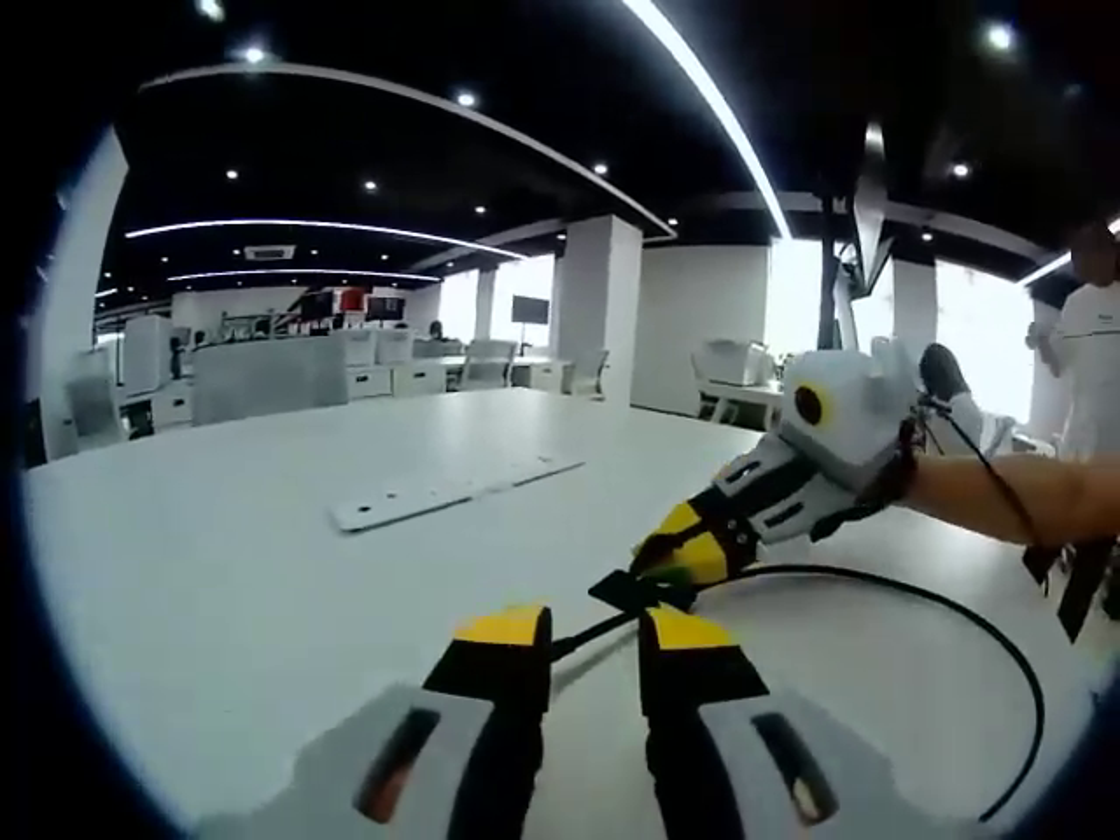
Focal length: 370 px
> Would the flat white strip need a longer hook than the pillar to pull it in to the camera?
no
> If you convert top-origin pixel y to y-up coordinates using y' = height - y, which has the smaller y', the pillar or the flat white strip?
the flat white strip
